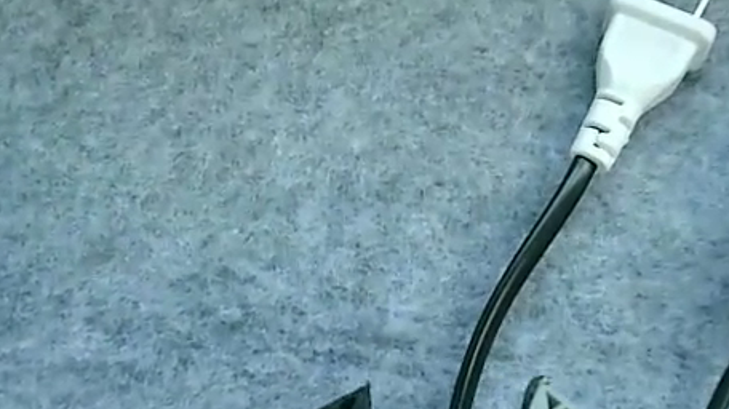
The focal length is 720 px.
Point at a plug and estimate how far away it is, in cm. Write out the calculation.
Location: (653, 43)
Edge pixels: (598, 55), (683, 77)
Size in pixels = √((683 - 598)² + (77 - 55)²) = 88 px
Actual size ≈ 1.8 cm
Distance from the camera = focal length × actual size / size in pixels = 720 × 1.8 / 88 = 14.7 cm
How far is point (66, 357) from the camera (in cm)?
15.6
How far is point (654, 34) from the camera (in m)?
0.15
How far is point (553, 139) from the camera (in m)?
0.16
